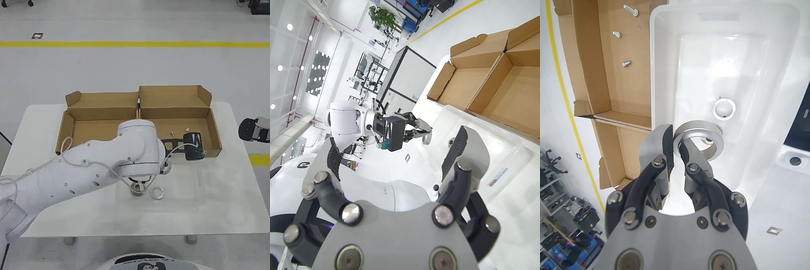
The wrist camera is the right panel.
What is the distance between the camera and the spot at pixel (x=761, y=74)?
22.8 cm
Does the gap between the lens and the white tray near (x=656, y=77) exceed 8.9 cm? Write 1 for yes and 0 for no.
1
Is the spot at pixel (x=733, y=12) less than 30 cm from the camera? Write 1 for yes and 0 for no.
1
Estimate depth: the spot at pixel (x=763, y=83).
23.2 cm
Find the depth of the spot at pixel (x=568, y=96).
158.8 cm
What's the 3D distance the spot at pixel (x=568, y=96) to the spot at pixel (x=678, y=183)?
197.3 cm
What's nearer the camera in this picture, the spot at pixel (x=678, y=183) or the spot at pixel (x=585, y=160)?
The spot at pixel (x=678, y=183)
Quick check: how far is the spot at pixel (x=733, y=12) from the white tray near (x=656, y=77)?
14.7 cm
